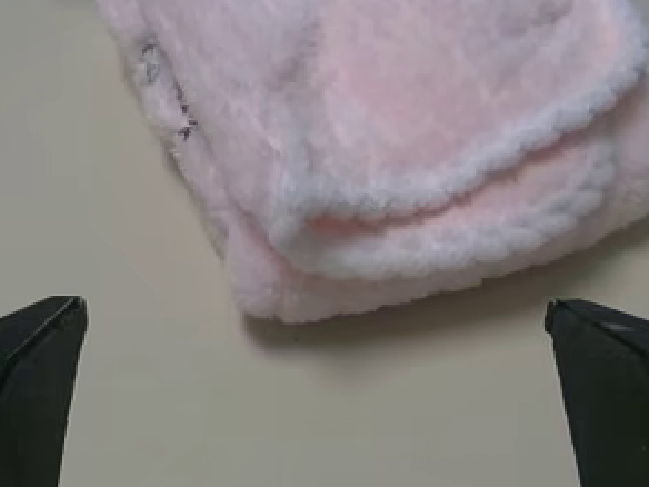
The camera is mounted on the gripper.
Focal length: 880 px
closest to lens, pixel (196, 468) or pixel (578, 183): pixel (196, 468)
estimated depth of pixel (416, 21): 227mm
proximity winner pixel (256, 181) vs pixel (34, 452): pixel (34, 452)
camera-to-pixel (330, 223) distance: 197mm
